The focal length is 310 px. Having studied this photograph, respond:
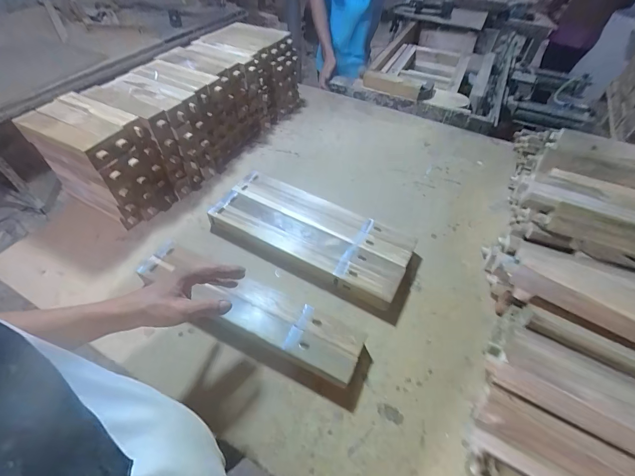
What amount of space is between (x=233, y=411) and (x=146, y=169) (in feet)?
1.79

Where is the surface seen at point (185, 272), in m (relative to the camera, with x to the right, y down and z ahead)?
(-0.178, 0.046, 0.419)

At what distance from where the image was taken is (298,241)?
0.67m

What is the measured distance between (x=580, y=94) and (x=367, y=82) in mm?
840

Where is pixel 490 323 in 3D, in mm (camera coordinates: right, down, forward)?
(333, 164, 596)

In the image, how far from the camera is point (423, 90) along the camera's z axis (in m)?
1.02

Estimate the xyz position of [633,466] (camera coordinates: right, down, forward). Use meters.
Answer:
(0.315, 0.228, 0.309)

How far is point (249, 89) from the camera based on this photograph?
91.9 centimetres

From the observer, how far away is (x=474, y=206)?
2.691 ft

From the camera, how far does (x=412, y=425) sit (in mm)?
496

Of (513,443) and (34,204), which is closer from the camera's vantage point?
(513,443)

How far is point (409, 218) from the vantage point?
2.793 feet

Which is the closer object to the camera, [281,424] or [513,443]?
[513,443]

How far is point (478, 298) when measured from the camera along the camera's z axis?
0.63 metres

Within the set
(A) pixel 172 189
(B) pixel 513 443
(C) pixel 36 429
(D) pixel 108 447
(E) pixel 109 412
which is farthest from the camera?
(A) pixel 172 189

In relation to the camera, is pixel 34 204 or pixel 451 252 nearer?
pixel 451 252

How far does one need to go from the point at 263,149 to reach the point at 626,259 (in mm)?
876

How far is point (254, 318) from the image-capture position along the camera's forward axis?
1.842 ft

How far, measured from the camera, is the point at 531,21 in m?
1.51

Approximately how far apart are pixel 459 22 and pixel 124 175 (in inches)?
61.97

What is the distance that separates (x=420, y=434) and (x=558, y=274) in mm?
321

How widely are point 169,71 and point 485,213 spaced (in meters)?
0.91

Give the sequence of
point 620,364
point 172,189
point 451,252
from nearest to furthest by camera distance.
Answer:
1. point 620,364
2. point 451,252
3. point 172,189
